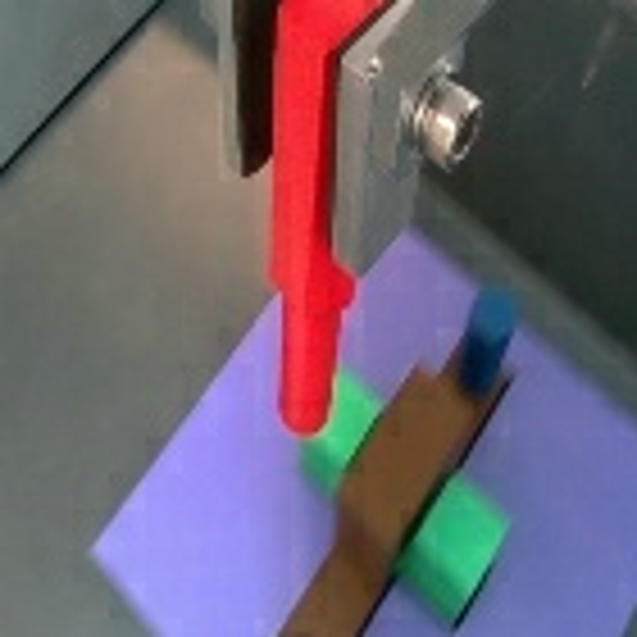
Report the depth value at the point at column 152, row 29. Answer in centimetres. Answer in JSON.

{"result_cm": 57.3}

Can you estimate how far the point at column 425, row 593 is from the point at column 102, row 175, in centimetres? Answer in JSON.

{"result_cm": 32.9}

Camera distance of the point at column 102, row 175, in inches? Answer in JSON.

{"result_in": 20.6}

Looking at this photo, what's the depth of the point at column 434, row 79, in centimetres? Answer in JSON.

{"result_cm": 11.1}

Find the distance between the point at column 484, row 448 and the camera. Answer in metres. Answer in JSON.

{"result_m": 0.394}

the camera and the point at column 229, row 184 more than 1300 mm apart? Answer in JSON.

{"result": false}

